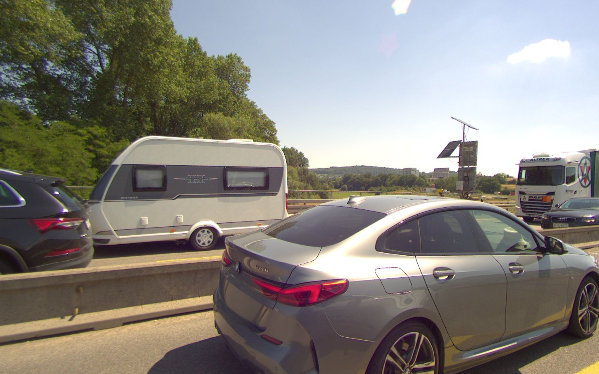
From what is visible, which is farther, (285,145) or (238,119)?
(238,119)

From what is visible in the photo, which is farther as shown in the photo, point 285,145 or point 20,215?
point 285,145

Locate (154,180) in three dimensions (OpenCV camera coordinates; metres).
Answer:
(-3.13, -0.14, 7.17)

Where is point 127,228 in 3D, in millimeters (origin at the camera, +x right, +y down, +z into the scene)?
(-1262, 290, 2436)

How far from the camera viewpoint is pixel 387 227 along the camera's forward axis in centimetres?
235

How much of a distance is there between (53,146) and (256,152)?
22.3 meters

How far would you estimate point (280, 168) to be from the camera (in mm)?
8561

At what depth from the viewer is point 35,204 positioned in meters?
3.78

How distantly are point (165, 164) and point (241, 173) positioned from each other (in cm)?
173

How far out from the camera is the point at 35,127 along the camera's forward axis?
26851 millimetres

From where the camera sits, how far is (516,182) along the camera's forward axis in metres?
18.1

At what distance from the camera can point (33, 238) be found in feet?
12.2

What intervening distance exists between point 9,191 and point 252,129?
62.0 m

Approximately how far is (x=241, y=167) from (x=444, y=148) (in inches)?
755

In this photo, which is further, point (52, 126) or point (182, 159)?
point (52, 126)

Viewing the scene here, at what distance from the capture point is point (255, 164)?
26.9ft

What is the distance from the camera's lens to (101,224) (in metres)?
4.18

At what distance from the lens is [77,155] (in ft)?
93.1

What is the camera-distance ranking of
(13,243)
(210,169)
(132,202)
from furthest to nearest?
(210,169) → (132,202) → (13,243)

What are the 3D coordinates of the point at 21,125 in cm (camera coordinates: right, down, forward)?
(-2115, -444, 2542)

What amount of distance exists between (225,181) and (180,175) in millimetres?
1024

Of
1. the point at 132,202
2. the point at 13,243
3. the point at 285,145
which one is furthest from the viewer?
the point at 285,145

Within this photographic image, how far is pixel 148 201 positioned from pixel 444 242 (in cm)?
615
